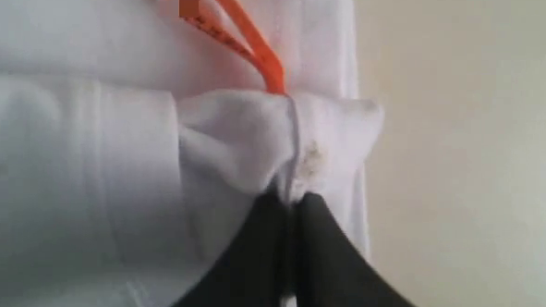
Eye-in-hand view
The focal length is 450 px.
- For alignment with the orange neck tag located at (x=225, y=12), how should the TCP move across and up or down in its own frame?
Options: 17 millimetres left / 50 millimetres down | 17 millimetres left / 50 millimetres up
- 17 millimetres left / 50 millimetres up
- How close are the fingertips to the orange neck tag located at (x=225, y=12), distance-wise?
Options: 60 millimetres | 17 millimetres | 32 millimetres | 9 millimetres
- 60 millimetres
